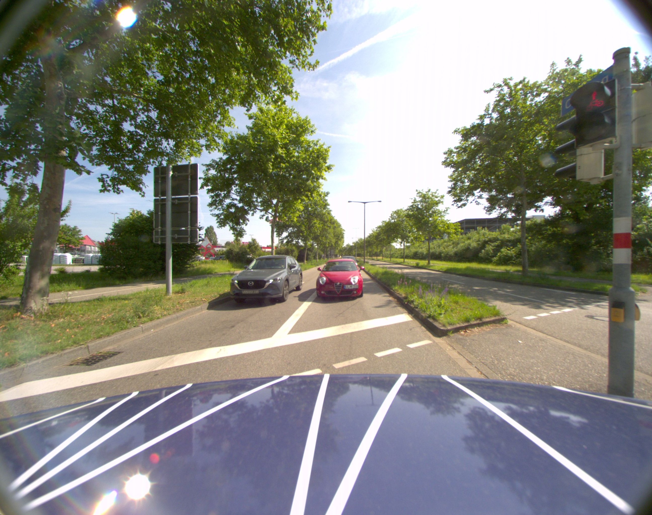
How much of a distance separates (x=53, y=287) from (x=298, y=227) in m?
21.9

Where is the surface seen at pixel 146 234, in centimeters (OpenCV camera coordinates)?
(-1272, -176, 1612)

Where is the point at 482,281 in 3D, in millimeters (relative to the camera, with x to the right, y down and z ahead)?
(10780, 1511, 15897)

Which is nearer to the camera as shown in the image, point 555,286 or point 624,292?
point 624,292

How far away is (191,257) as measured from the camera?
59.3ft

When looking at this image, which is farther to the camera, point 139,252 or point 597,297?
point 139,252

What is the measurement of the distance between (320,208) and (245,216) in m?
13.6

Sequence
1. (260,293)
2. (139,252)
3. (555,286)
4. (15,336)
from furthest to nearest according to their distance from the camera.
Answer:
(139,252), (555,286), (260,293), (15,336)

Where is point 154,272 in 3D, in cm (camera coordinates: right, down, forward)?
(-1180, 87, 1560)

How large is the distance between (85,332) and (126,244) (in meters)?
12.8

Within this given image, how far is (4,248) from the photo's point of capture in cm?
901

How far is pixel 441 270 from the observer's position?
2460cm

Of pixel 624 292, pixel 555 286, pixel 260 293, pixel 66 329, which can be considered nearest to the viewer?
pixel 66 329

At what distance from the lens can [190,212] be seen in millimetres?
8398

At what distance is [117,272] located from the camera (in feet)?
46.3

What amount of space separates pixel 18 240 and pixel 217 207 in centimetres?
1069

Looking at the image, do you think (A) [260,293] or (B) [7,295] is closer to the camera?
(A) [260,293]

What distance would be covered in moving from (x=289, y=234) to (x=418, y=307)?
29548 mm

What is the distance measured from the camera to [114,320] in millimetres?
5679

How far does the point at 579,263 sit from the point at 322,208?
28408mm

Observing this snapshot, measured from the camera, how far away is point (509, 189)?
1834 centimetres

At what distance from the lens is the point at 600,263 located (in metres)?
19.8

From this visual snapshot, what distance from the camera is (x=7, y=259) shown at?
9374 millimetres
